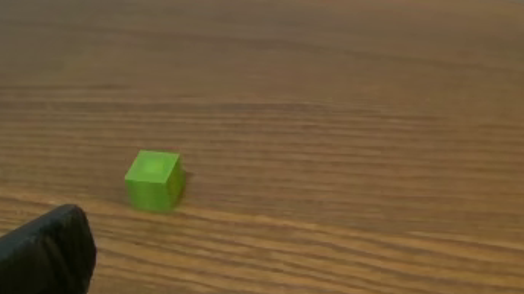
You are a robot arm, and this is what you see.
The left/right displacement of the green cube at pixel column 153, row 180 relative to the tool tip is 4.4in to the left.
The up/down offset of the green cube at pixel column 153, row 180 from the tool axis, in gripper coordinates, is 4.9in down.
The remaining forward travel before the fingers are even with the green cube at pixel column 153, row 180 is 6.6in.
